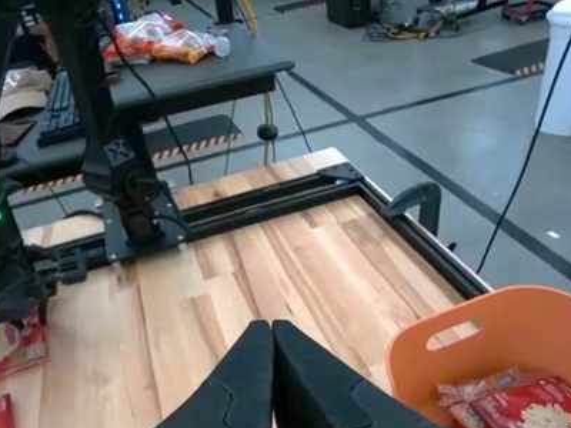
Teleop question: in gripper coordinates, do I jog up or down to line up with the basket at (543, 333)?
Down.
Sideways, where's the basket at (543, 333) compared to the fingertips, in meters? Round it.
0.27 m to the right.
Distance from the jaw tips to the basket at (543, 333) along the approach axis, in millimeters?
Around 269 mm.
